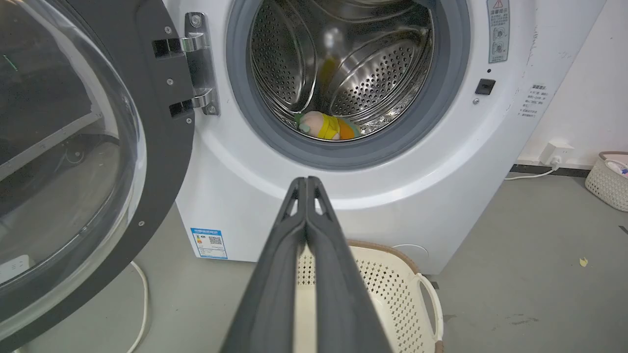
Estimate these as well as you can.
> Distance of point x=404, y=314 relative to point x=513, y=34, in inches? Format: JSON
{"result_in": 20.1}
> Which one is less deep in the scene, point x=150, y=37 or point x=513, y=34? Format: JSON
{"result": "point x=150, y=37"}
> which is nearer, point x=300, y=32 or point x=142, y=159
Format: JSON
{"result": "point x=142, y=159"}
